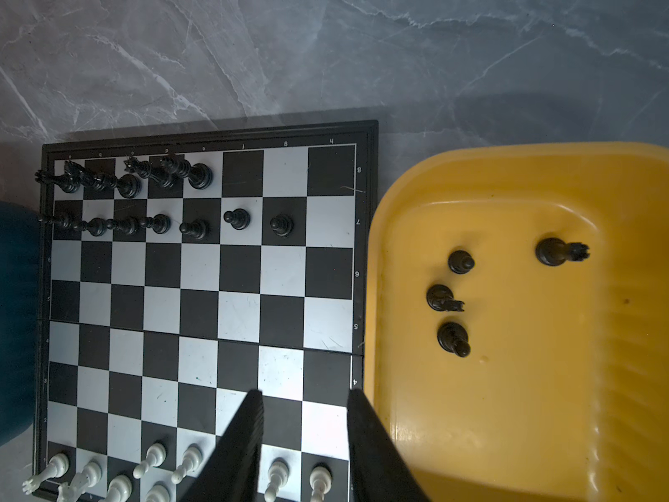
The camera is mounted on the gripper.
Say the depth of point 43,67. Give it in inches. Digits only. 10.5
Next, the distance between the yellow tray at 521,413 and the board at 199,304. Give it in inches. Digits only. 9.7
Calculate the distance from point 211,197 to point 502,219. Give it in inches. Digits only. 8.6
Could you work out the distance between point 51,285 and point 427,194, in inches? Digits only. 13.5
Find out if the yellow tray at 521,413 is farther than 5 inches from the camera yep
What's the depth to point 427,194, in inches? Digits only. 8.2
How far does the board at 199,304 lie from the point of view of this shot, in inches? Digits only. 8.8
